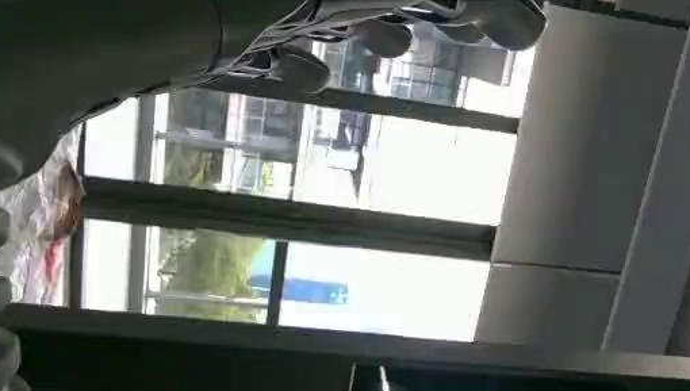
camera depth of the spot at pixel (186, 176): 92.3 in
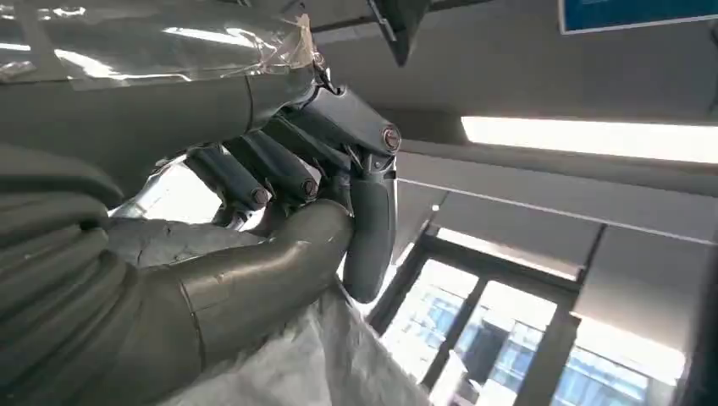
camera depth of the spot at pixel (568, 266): 74.8 in
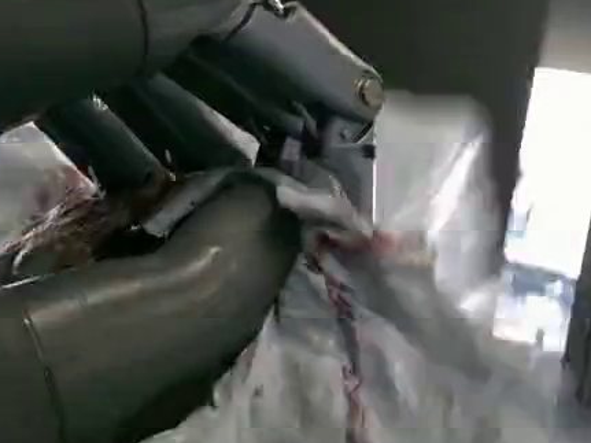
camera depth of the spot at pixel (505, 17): 9.9 in
